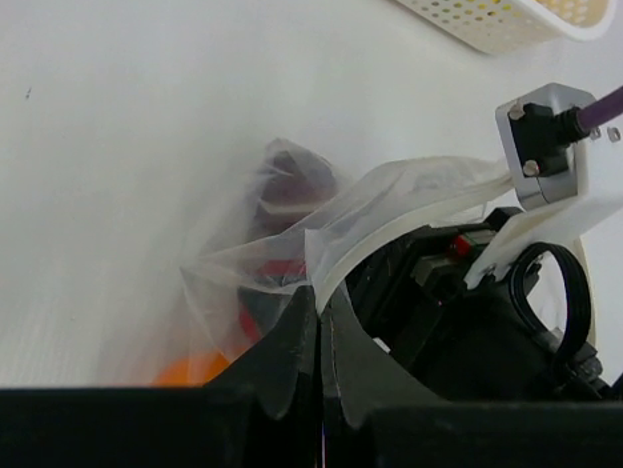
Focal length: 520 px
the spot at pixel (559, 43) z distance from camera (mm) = 523
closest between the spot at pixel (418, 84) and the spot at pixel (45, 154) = spot at pixel (45, 154)
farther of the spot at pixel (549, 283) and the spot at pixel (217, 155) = spot at pixel (549, 283)
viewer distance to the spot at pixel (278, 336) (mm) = 104
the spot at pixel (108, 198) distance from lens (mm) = 275
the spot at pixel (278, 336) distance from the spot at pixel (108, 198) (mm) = 202
